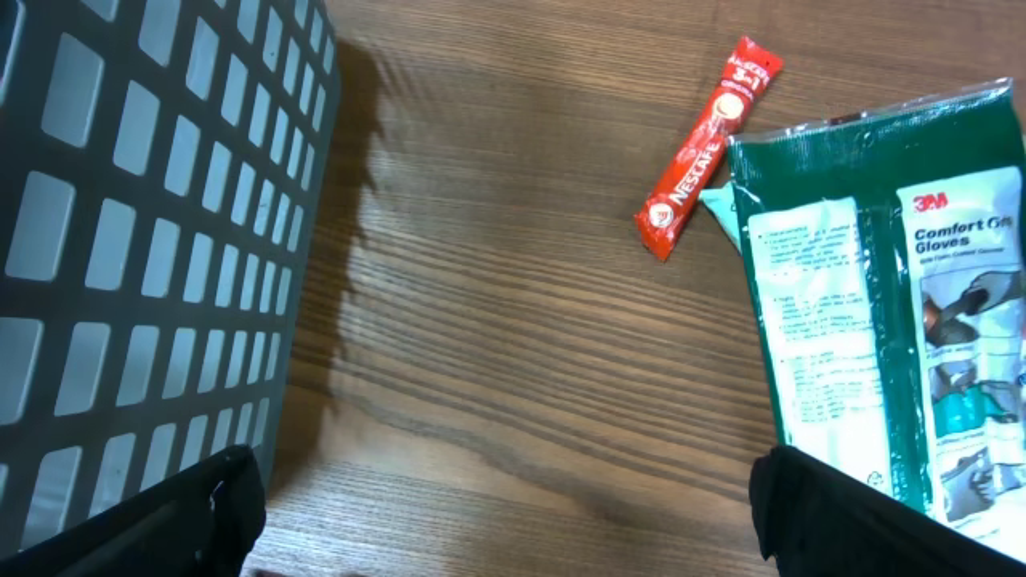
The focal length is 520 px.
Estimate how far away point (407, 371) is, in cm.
33.3
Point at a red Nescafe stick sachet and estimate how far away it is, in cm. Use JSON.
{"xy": [754, 64], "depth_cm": 33.4}
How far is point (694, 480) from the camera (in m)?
0.316
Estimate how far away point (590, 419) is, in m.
0.324
